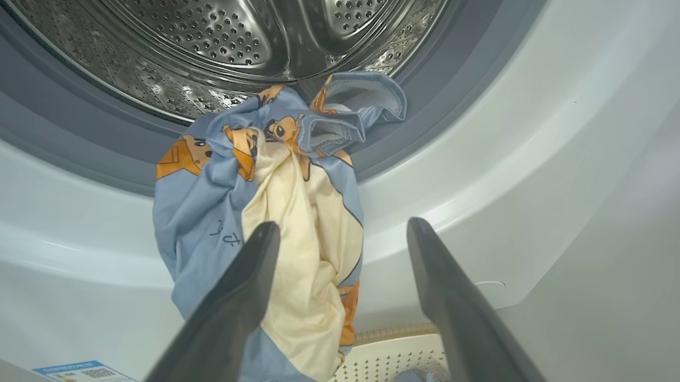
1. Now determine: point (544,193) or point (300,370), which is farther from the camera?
point (544,193)
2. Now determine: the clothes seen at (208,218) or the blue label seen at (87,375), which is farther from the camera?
blue label
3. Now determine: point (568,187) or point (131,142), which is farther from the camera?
point (568,187)
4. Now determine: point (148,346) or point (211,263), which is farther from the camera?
point (148,346)
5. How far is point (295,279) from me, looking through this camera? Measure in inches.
7.6
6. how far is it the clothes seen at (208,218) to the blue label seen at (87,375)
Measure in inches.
11.5
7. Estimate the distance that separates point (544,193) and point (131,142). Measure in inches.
12.1
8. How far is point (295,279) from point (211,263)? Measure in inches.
1.9
